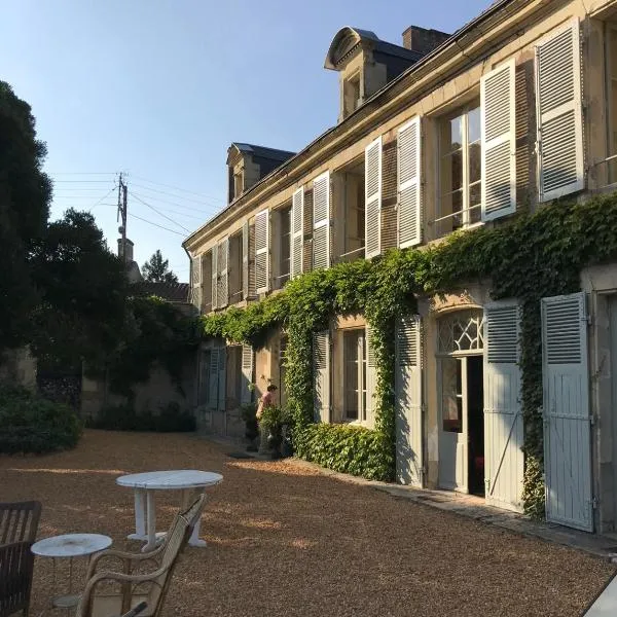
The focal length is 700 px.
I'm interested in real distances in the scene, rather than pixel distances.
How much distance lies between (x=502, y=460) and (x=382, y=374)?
2412mm

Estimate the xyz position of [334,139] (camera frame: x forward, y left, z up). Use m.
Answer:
(11.82, -0.44, 2.87)

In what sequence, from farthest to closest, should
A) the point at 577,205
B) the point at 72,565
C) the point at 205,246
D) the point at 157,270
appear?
the point at 157,270 → the point at 205,246 → the point at 577,205 → the point at 72,565

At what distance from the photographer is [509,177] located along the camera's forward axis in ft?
25.5

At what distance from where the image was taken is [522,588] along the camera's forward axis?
4918 millimetres

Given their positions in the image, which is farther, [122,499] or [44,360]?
[44,360]

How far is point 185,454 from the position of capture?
43.4 feet

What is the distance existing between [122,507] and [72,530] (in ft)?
3.83

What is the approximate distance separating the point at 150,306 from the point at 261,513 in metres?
12.5

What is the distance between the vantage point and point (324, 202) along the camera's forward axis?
12180 millimetres

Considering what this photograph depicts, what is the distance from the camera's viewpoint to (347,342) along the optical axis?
1152 centimetres

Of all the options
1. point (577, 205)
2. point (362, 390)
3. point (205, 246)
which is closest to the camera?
point (577, 205)

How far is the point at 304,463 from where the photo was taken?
38.0 feet

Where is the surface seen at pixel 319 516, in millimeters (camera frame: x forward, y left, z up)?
(7383, -114, -2207)

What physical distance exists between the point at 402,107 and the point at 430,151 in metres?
1.00

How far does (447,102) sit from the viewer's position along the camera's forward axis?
9.05 m

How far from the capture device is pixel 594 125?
6.89m

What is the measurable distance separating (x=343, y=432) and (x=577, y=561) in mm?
5337

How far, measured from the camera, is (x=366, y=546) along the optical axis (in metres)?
6.12

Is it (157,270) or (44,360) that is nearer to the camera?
(44,360)

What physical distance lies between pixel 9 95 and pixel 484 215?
6.11 metres

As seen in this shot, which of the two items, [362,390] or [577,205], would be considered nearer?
[577,205]

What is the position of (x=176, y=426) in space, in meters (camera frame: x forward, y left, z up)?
(18.81, 3.57, -3.18)
